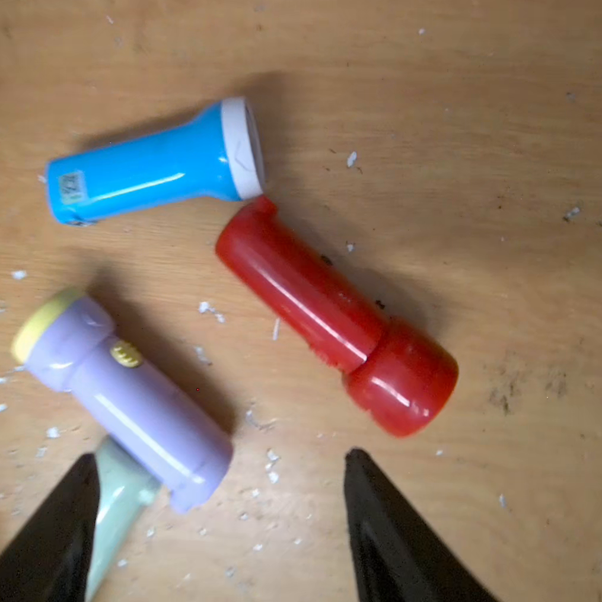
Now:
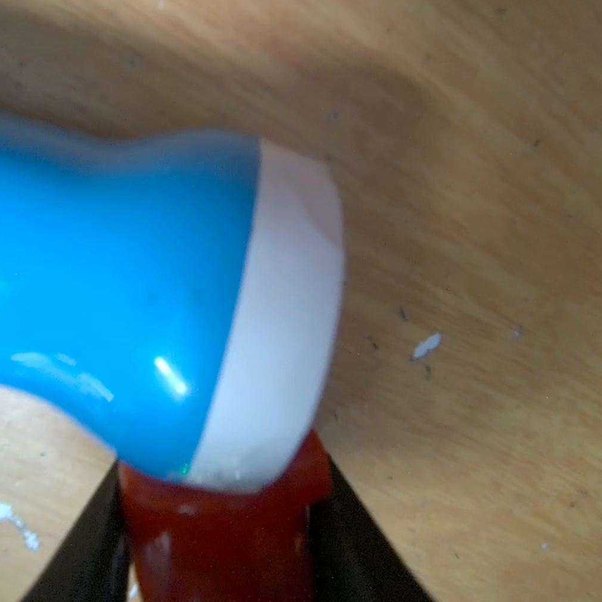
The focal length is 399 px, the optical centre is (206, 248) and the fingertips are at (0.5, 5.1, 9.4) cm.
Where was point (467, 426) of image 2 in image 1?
[399, 187]
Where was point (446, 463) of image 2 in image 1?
[399, 210]
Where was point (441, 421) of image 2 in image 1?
[382, 190]
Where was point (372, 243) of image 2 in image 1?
[303, 130]
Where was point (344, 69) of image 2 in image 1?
[259, 82]
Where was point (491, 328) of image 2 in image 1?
[378, 138]
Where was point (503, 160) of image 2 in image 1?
[337, 77]
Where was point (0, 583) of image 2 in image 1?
[214, 346]
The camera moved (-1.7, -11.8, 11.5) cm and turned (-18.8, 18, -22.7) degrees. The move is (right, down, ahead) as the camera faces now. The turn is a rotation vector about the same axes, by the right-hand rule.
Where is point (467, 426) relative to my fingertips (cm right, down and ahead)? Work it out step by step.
Match in image 1: (399, 187)
Lens distortion: small
Without the rotation = (399, 187) rotated by (18.8, -18, 22.7) degrees = (305, 115)
Shift in y = 115 − 426 = -311 px
Pixels from centre = 115 − 248 = -133 px
Depth = (focal length × move down − pixels from centre × move ahead) / shift = (399 × (-11.8) − (-133) × 11.5) / (-311) = (-4708.2 − (-1529.5)) / (-311) = -3178.7 / (-311) = 10.2 cm
Right of the camera ≈ 6.7 cm
Down from the camera ≈ 4.3 cm
Offset = (right, down, depth) − fingertips = (6.7, 4.3, 10.2) − (0.5, 5.1, 9.4) = (6.2, -0.8, 0.8) cm
Between the fingers? no
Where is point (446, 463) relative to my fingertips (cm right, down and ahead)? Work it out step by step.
Match in image 1: (399, 210)
Lens distortion: small
Without the rotation = (399, 210) rotated by (18.8, -18, 22.7) degrees = (294, 136)
Shift in y = 136 − 463 = -327 px
Pixels from centre = 136 − 248 = -112 px
Depth = (focal length × move down − pixels from centre × move ahead) / shift = (399 × (-11.8) − (-112) × 11.5) / (-327) = (-4708.2 − (-1288)) / (-327) = -3420.2 / (-327) = 10.5 cm
Right of the camera ≈ 6.3 cm
Down from the camera ≈ 5.3 cm
Offset = (right, down, depth) − fingertips = (6.3, 5.3, 10.5) − (0.5, 5.1, 9.4) = (5.8, 0.2, 1.1) cm
Between the fingers? no
